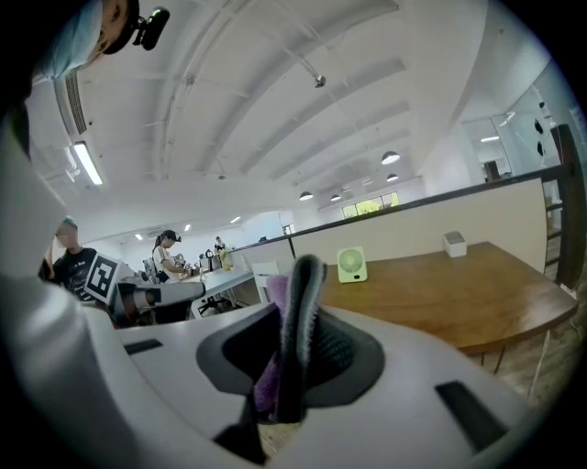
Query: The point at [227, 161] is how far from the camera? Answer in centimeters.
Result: Around 379.3 cm.
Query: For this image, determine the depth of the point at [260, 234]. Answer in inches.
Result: 241.4 in from the camera.
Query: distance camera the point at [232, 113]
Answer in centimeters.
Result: Roughly 224.4 cm from the viewpoint.
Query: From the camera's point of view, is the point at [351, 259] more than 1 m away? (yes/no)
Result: no
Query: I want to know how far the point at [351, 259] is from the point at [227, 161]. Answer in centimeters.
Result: About 464.5 cm apart.
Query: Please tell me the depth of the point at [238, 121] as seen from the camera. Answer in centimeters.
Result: Looks like 231.8 cm.
